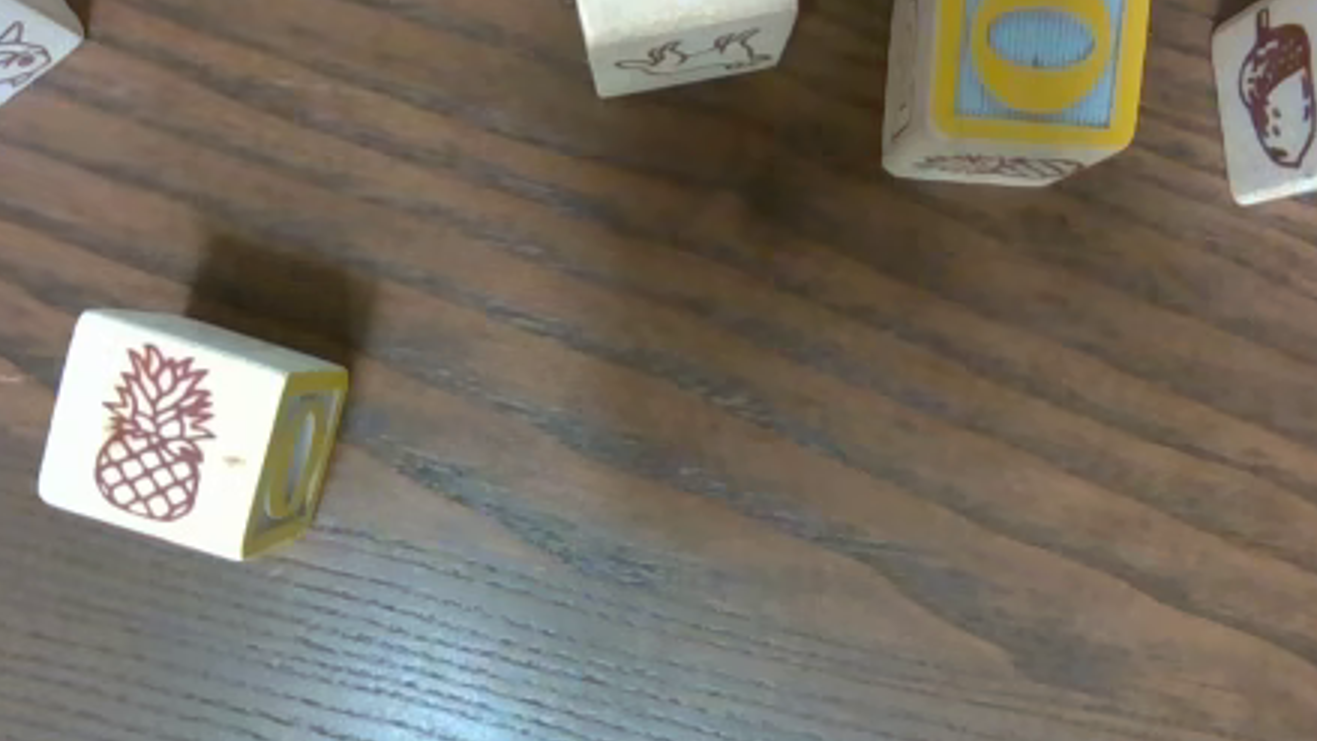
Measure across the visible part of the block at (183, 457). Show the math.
True span ≈ 3.1 cm
Opposite edges: (161, 539), (219, 331)
Span in the image = √((219 - 161)² + (539 - 331)²) = 216 px
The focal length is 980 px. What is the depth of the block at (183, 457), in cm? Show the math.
Distance = focal length × true span / span in the image = 980 × 3.1 / 216 = 14.1 cm
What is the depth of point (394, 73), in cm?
16.0
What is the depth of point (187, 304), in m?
0.164
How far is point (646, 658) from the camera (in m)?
0.176
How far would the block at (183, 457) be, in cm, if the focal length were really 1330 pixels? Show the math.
Distance = focal length × true span / span in the image = 1330 × 3.1 / 216 = 19.1 cm
